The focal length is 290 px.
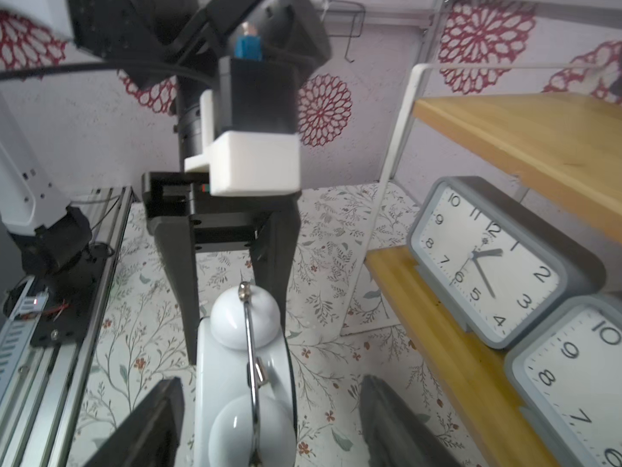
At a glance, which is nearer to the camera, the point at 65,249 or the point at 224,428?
the point at 224,428

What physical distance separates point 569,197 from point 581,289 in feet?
0.351

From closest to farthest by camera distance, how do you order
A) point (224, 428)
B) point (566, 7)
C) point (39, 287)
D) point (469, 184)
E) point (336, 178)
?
point (224, 428), point (469, 184), point (39, 287), point (566, 7), point (336, 178)

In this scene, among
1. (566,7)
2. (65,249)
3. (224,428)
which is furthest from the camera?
(566,7)

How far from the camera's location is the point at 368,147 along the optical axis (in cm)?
87.8

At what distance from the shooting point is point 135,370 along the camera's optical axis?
37.7 cm

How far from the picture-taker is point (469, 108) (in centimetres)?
26.6

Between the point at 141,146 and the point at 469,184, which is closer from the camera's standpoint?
the point at 469,184

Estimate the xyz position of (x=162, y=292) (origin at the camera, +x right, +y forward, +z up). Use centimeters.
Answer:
(-26.5, 47.8, -9.8)

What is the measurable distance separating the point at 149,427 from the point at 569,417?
11.77 inches

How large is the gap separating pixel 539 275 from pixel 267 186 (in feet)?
0.839

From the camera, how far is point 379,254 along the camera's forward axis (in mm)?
384

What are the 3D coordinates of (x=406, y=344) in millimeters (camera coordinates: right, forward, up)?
(147, 490, -165)

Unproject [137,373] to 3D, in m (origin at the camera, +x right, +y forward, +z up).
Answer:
(-0.245, 0.374, -0.184)

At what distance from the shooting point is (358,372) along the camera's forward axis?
43.9 centimetres

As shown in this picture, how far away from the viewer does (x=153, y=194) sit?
0.489ft

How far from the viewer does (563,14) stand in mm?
517

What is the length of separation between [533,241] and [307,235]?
1.415ft

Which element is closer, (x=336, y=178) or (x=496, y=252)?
(x=496, y=252)

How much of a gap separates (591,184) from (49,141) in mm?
852

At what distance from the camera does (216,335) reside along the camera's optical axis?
13.3 cm

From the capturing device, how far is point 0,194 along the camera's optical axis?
0.978 ft

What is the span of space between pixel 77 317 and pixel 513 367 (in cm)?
55.2
